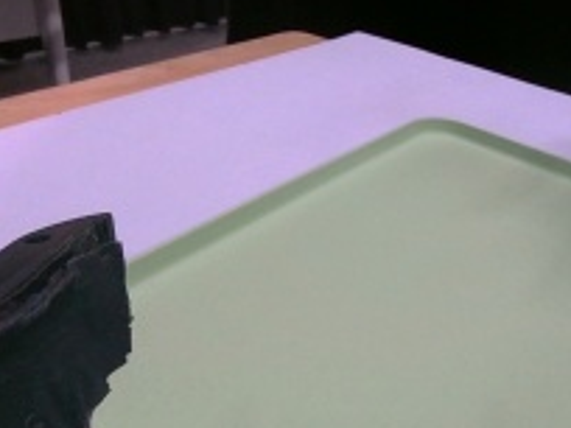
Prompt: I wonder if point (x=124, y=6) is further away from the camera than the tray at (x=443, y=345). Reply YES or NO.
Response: YES

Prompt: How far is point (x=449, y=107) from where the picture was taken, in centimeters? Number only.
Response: 56.1

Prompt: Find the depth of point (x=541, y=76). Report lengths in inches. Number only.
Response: 32.8

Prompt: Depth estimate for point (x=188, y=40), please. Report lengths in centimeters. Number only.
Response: 267.8

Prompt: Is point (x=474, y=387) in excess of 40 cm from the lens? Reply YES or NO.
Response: NO

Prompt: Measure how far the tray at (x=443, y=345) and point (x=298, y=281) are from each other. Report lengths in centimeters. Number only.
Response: 8.4

